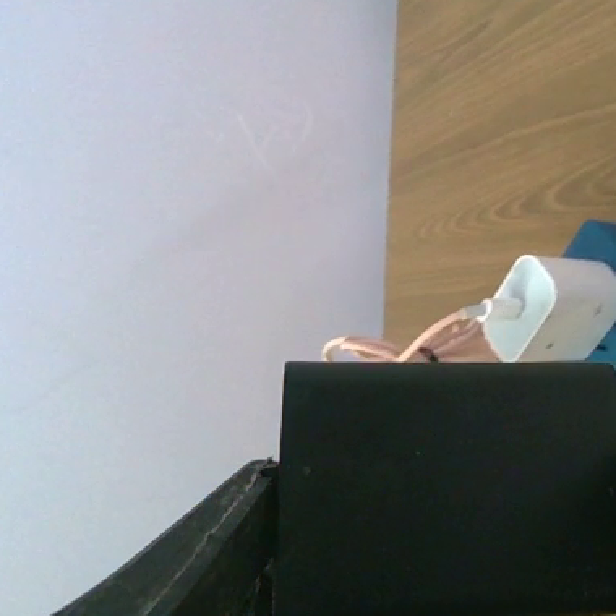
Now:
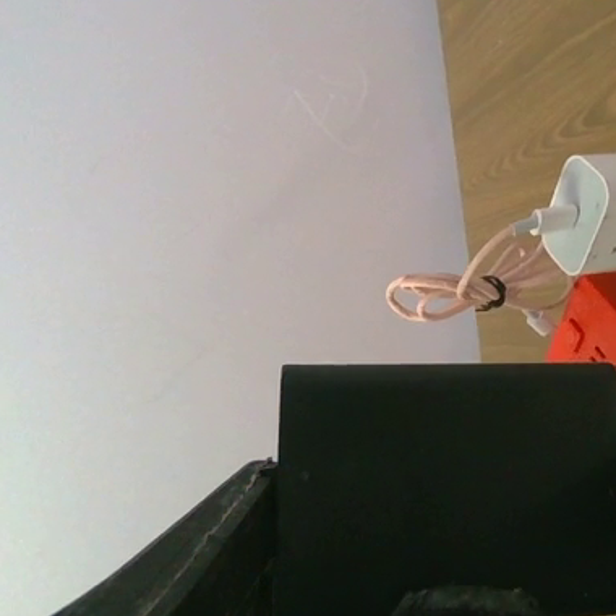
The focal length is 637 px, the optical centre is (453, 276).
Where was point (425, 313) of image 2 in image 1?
hidden
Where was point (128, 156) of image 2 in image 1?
[50, 146]
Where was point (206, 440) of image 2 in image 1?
[75, 458]
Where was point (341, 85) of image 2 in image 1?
[287, 118]
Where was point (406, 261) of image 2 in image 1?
[320, 303]
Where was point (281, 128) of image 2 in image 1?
[218, 149]
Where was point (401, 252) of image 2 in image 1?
[317, 293]
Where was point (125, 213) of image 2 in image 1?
[34, 204]
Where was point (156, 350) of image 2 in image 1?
[38, 355]
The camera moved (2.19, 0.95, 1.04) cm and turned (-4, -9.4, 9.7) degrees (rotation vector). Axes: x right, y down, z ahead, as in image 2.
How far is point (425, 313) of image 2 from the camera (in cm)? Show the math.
In image 1: hidden, so can't triangulate
Estimated depth: about 25.0 cm
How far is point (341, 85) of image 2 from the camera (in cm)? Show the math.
In image 1: (287, 118)
Lens distortion: small
Without the rotation = (287, 118) rotated by (4, 9.4, -9.7) degrees = (365, 97)
Parallax in x = 365 - 341 = 24 px
Pixels from centre = 365 - 453 = -88 px
Depth = (focal length * move right - pixels from centre * move ahead) / parallax = (637 * 2.19 - (-88) * 1.04) / 24 = (1395.03 - (-91.52)) / 24 = 1486.55 / 24 = 61.9 cm
